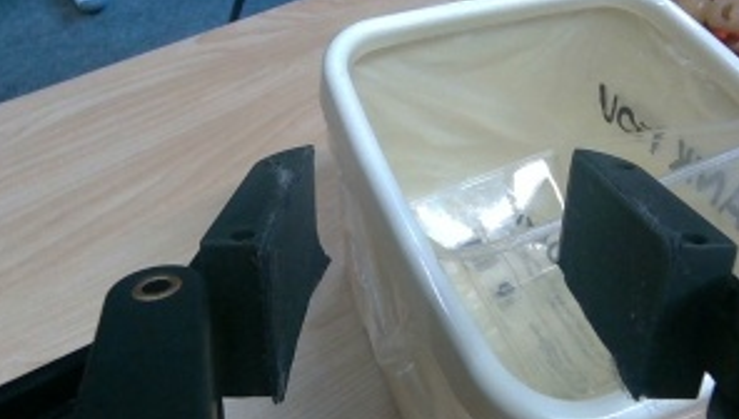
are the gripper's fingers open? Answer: yes, there's a wide gap between the two fingers.
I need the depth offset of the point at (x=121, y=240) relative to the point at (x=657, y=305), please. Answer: Looks like 0.243 meters.
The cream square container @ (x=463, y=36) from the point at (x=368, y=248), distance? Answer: 0.103 meters
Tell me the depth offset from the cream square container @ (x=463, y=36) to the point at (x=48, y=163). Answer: It's 0.128 meters deeper.
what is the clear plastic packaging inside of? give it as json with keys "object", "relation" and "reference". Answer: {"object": "clear plastic packaging", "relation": "in", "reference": "cream bin"}
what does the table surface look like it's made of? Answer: light wood
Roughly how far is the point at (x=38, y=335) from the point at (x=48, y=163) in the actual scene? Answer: About 0.116 meters, straight-line.
